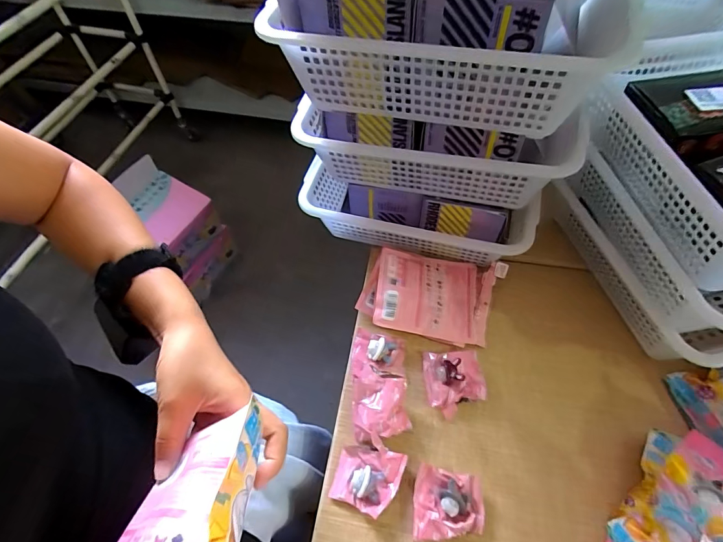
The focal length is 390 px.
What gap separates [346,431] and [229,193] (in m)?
1.519

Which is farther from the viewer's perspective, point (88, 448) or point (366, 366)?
point (366, 366)

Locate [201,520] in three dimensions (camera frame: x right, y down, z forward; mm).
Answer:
(-79, 123, 189)

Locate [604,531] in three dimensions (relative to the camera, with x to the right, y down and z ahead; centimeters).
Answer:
(27.1, 29.1, 43.6)

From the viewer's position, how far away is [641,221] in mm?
474

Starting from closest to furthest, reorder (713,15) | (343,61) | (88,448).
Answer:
(88,448) → (343,61) → (713,15)

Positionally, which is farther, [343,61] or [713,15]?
[713,15]

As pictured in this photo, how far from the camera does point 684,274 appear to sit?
0.423m

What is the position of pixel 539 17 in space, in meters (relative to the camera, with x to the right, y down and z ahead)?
(0.147, -0.210, 0.323)

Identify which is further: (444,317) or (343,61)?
(444,317)

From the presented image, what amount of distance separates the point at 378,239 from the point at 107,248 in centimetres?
39.5

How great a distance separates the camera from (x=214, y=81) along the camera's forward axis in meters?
1.840

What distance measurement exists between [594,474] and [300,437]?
1.211 ft

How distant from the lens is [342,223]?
0.598 metres

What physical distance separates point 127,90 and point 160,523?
222.9cm

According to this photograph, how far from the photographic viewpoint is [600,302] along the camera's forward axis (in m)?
0.596

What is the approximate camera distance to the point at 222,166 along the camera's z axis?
183.1 cm

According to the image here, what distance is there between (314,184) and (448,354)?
1.089 ft

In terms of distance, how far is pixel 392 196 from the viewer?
567 mm

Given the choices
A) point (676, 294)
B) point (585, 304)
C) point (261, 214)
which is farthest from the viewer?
point (261, 214)

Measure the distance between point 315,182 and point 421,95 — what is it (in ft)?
0.854

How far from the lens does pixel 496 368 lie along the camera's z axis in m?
0.542

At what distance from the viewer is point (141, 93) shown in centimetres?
187.3
